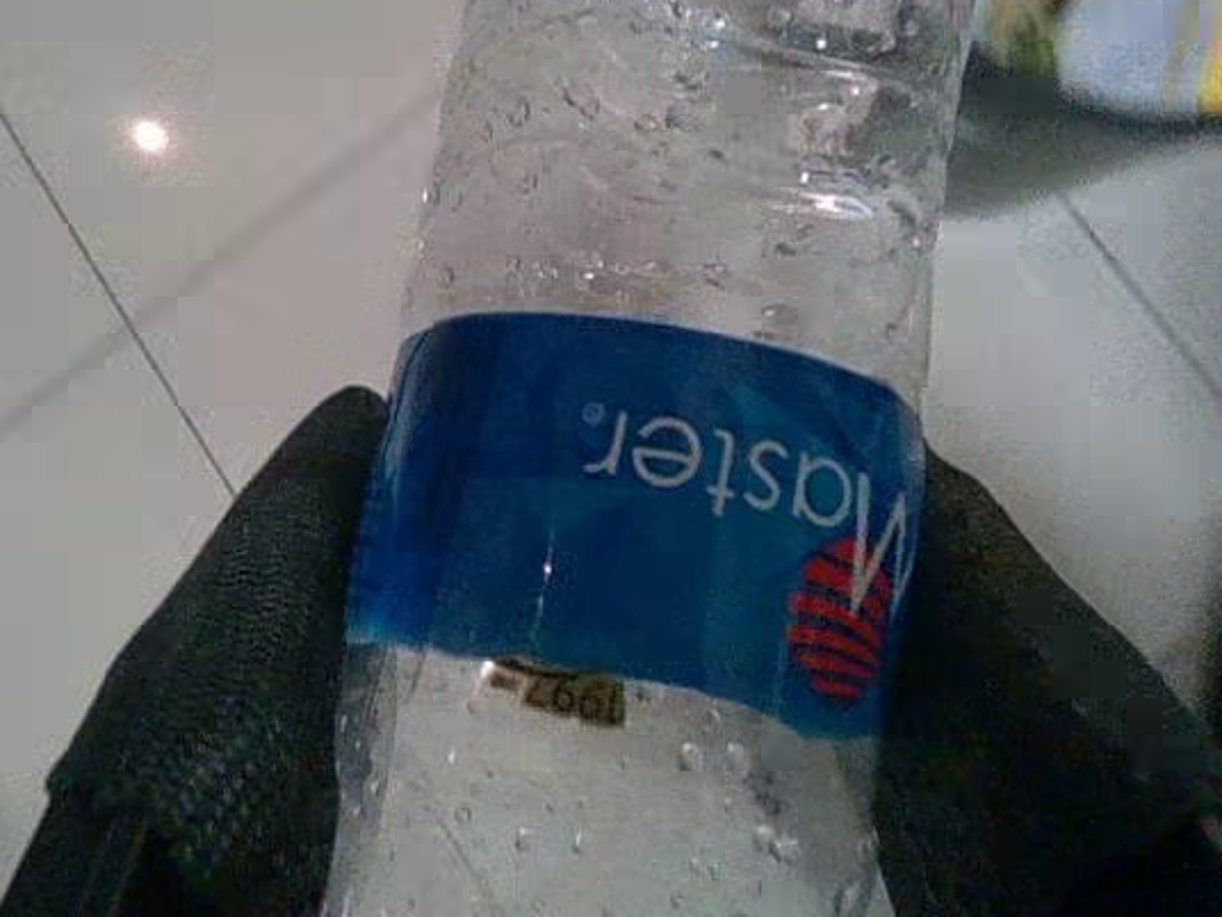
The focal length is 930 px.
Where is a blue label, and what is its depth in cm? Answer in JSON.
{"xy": [609, 496], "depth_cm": 6.6}
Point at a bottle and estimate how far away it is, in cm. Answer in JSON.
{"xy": [634, 562], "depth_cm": 6.5}
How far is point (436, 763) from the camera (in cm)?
7.0
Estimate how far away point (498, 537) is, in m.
0.068
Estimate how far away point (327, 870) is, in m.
0.072
